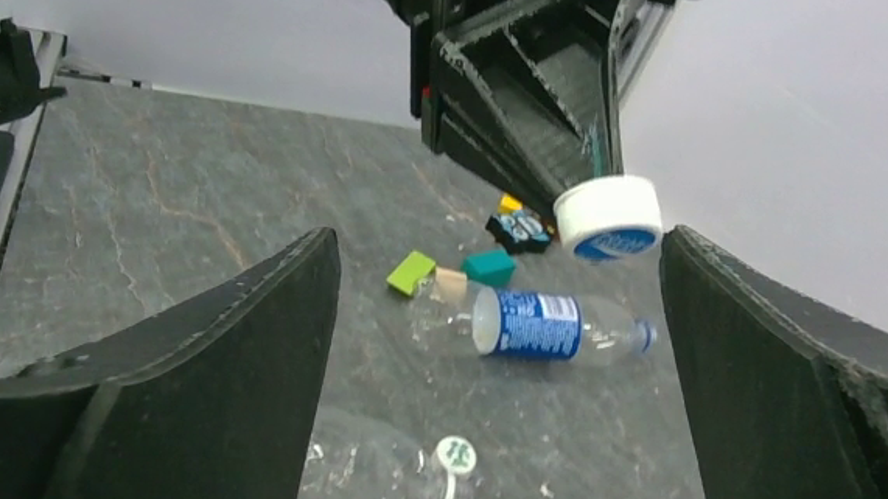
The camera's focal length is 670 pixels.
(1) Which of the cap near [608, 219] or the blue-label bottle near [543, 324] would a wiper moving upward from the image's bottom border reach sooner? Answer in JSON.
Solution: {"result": "the blue-label bottle"}
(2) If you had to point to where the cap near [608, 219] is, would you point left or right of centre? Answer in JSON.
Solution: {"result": "right"}
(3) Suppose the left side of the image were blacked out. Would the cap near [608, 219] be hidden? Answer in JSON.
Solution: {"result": "no"}
